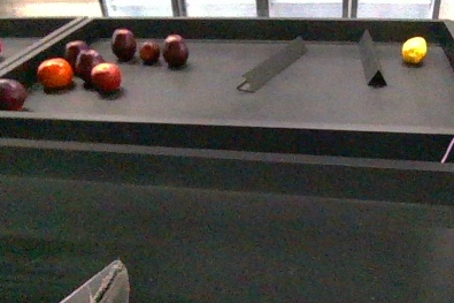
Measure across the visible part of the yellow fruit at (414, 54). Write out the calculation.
Real size ≈ 8.1 cm
Opposite edges: (414, 37), (414, 66)
Size in pixels = 66 − 37 = 29 px
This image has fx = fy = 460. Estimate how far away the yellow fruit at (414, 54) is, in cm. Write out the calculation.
Distance = focal length × real size / size in pixels = 460 × 8.1 / 29 = 128.5 cm
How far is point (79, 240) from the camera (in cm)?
71.4
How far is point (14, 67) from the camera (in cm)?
118.7
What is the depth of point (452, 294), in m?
0.617
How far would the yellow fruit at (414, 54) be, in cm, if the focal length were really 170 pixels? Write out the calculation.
Distance = focal length × real size / size in pixels = 170 × 8.1 / 29 = 47.5 cm
